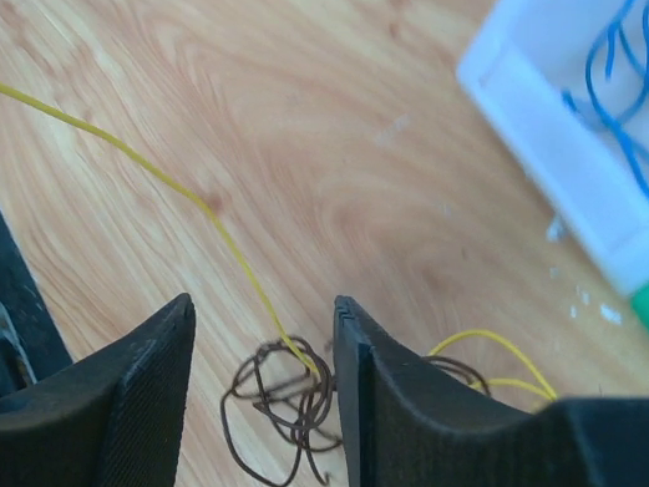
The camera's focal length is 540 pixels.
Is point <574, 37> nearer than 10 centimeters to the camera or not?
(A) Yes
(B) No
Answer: B
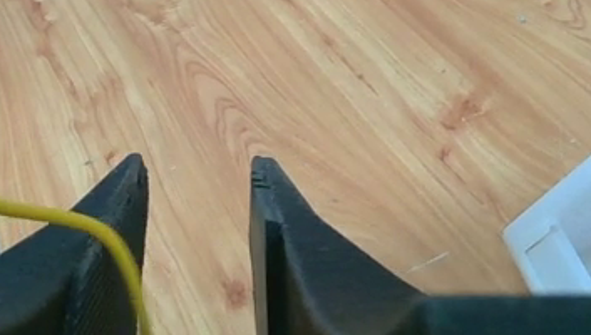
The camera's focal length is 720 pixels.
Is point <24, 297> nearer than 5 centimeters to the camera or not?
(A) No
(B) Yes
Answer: A
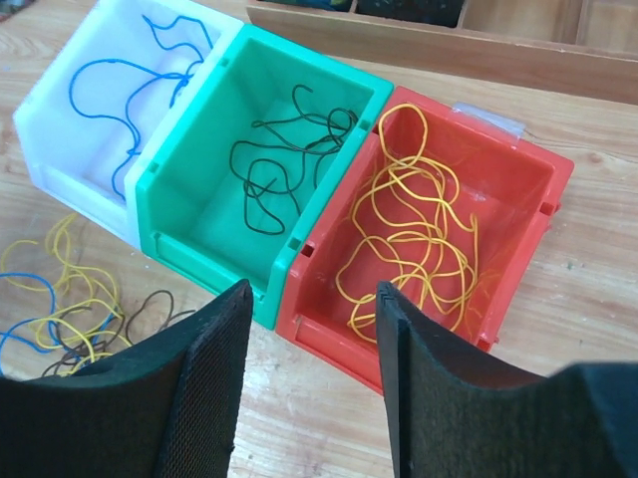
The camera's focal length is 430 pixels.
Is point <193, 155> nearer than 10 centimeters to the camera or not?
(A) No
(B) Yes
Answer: A
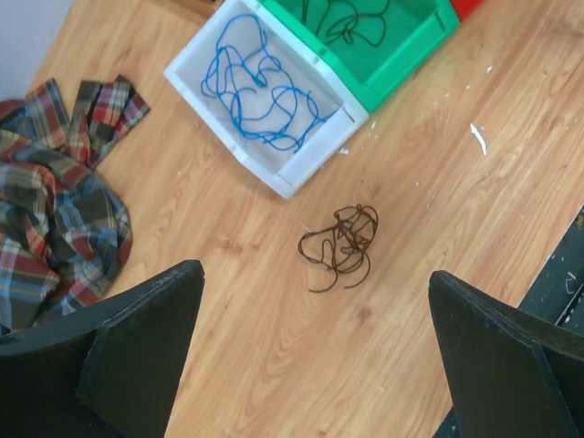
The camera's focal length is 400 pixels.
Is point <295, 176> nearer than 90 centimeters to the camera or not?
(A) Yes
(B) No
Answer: A
